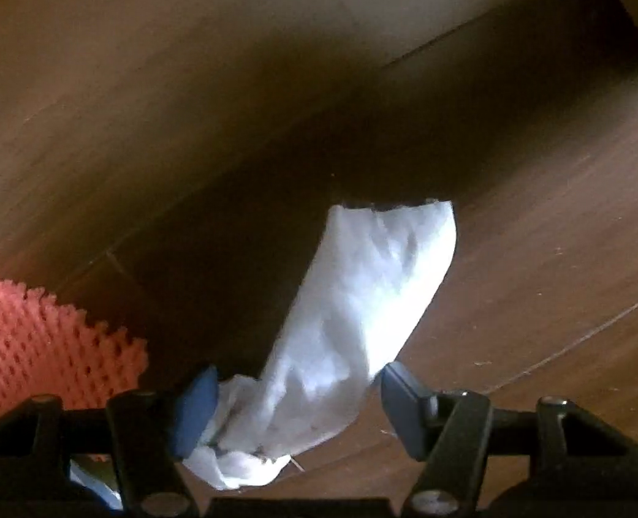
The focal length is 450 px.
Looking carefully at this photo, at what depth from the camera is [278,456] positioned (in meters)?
0.136

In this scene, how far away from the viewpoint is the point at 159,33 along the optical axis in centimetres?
12.4

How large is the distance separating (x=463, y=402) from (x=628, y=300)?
12.3 centimetres

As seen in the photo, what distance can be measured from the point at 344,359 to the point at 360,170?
60 mm

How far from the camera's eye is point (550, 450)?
2.63 inches

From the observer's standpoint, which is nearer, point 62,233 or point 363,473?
point 62,233

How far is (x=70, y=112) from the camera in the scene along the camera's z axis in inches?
5.26

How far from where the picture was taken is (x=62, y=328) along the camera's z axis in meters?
0.160

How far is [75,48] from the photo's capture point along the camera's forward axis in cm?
12.5

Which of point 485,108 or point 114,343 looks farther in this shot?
point 114,343

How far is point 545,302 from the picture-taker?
16.1 centimetres

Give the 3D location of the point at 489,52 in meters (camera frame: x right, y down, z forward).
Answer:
(0.054, -0.065, 0.126)

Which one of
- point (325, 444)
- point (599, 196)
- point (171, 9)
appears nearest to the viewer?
point (171, 9)

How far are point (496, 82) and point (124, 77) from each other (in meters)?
0.120

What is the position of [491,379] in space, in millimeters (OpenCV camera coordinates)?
(72, 50, 174)

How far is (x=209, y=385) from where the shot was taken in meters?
0.120

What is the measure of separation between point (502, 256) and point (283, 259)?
78 millimetres

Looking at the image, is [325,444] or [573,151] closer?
[573,151]

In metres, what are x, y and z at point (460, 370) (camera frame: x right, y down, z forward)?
(0.057, 0.044, 0.173)

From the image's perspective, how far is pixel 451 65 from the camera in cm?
12.9

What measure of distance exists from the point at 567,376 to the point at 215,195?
16.3cm

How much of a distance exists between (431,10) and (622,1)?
0.073m

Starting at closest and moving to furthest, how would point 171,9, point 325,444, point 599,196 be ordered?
point 171,9, point 599,196, point 325,444
